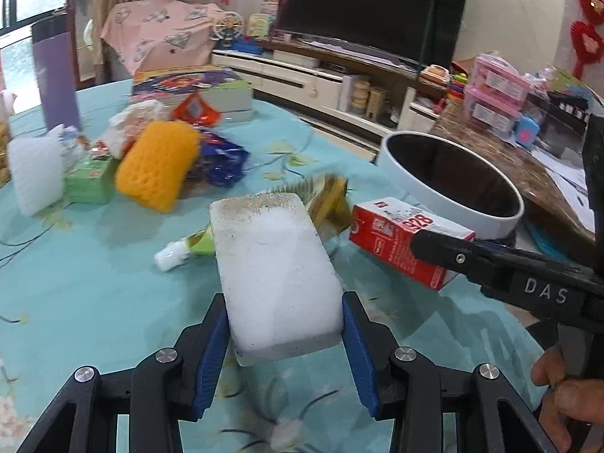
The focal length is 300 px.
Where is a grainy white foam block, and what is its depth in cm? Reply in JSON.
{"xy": [280, 282], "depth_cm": 12.3}
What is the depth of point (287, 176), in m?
0.313
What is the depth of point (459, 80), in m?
1.092
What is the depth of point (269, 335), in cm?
11.0
